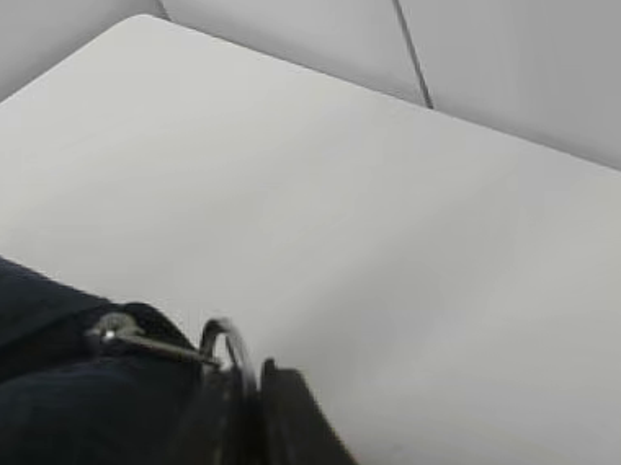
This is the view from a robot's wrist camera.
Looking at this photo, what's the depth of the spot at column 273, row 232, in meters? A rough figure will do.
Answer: 0.40
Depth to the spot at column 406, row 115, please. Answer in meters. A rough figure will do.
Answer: 0.43
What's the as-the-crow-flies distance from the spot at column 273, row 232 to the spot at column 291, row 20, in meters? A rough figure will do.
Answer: 0.18
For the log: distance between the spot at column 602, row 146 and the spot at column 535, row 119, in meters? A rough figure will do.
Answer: 0.04
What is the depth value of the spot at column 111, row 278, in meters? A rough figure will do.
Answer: 0.43
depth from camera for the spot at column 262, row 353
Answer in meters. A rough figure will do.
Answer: 0.33
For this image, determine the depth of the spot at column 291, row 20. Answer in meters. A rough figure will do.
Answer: 0.52
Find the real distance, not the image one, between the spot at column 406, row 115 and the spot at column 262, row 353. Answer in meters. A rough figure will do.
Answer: 0.16
